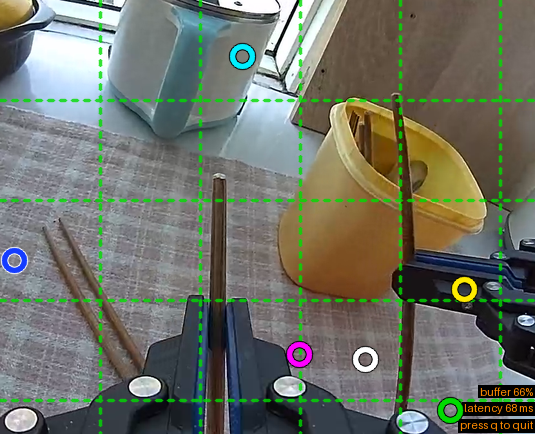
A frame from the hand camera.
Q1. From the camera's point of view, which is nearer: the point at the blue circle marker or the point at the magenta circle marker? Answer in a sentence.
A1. It looks like the point at the blue circle marker is nearer.

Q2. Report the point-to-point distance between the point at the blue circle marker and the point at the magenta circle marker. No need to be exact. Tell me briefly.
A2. Somewhere around 0.23 meters.

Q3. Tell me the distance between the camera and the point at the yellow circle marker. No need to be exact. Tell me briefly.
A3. Estimated at 0.15 meters.

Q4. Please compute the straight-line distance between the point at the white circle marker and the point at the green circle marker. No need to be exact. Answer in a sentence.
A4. I'd say 0.12 meters.

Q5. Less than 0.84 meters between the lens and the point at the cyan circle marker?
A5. Yes

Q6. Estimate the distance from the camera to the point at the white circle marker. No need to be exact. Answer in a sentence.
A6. The point at the white circle marker sits about 0.33 meters away.

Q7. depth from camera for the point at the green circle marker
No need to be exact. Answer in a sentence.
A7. Its depth is about 0.33 meters.

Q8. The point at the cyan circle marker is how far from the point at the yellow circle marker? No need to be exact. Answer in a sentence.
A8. My estimate is 0.32 meters.

